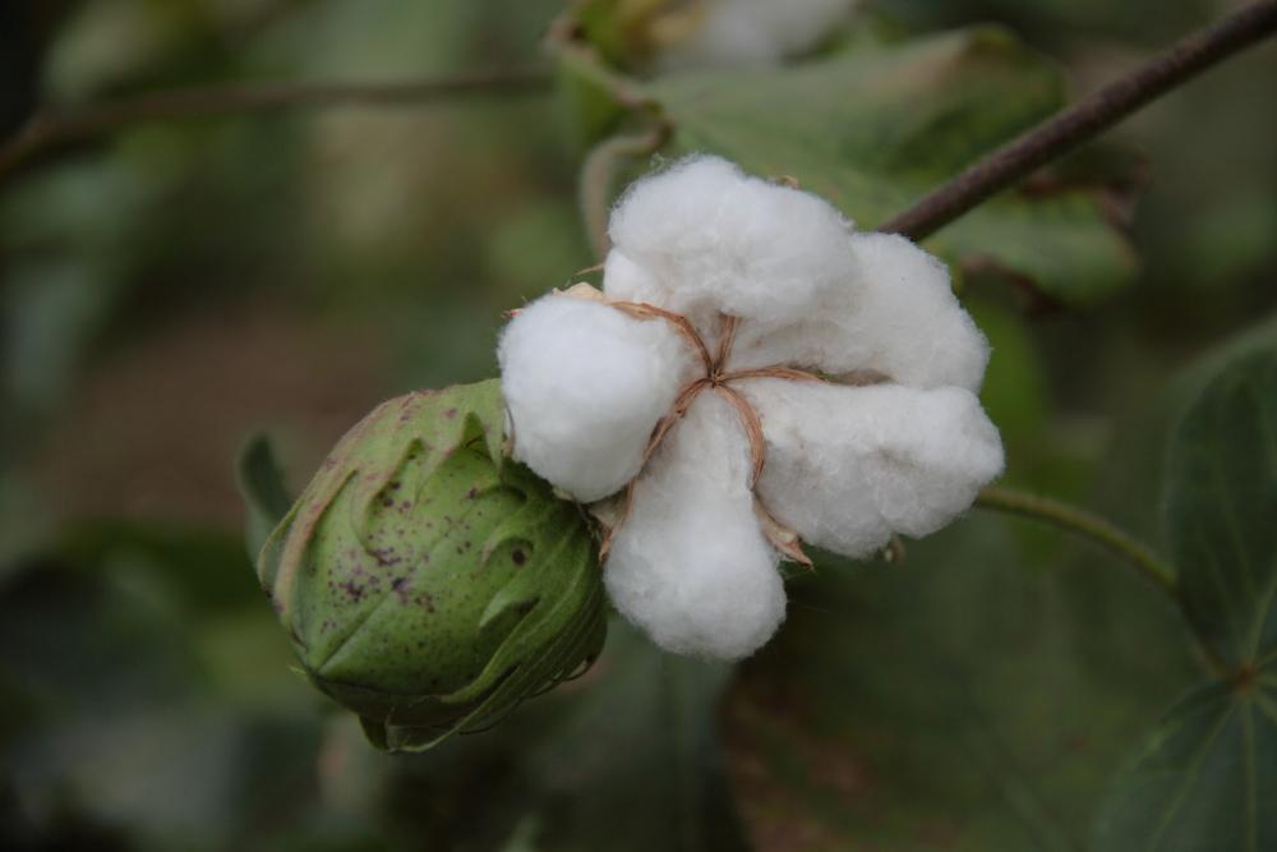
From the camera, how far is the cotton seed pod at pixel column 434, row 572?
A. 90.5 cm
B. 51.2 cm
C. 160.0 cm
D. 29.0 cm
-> D
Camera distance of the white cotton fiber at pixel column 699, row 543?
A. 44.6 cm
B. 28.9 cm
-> B
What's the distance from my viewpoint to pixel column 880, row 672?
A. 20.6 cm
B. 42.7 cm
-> B
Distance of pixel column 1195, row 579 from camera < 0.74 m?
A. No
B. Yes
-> B
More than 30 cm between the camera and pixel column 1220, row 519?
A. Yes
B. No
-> A
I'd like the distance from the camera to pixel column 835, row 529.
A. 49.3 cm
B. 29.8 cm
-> B
